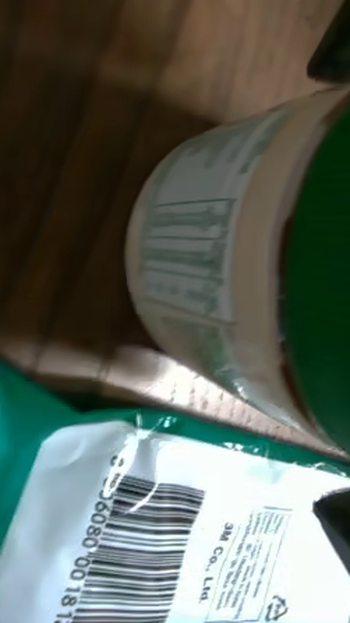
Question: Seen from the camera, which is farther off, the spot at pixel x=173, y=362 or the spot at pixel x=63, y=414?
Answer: the spot at pixel x=173, y=362

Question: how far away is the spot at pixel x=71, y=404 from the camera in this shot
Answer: around 11.5 cm

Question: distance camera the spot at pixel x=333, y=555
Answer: around 15.4 cm

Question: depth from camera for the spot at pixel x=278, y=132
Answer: around 7.7 cm

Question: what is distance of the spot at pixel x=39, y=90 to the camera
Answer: around 9.9 cm

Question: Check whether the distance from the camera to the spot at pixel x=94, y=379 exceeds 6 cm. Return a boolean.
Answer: true

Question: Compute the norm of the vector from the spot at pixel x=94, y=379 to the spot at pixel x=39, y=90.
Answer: around 7.0 cm

